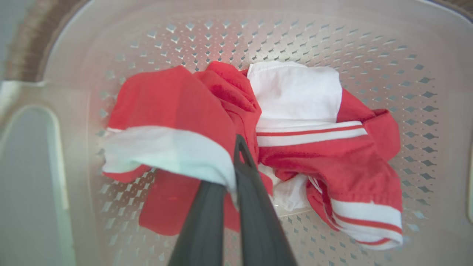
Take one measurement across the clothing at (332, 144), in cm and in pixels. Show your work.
Physical size ≈ 16.9 cm
Opposite edges: (249, 68), (401, 207)
Apparent size = √((401 − 249)² + (207 − 68)²) = 206 px
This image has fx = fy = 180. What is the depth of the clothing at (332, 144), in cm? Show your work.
Depth = focal length × physical size ÷ apparent size = 180 × 16.9 ÷ 206 = 14.8 cm
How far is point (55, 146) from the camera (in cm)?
8.9
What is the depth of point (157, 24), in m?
0.109
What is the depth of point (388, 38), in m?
0.139
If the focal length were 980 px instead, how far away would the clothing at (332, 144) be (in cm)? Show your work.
Depth = focal length × physical size ÷ apparent size = 980 × 16.9 ÷ 206 = 80.4 cm
